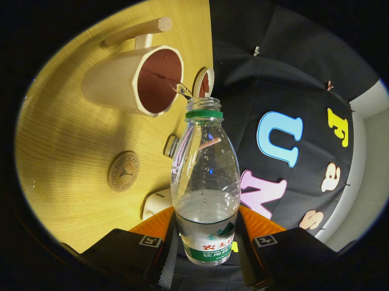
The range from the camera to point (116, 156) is 21.8 centimeters.
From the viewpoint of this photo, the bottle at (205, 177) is 9.3 centimeters away.
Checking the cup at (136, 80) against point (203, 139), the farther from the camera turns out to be point (203, 139).
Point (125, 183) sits 24.9 centimeters from the camera.
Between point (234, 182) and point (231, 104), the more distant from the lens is point (231, 104).
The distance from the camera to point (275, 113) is 64.8 centimeters.
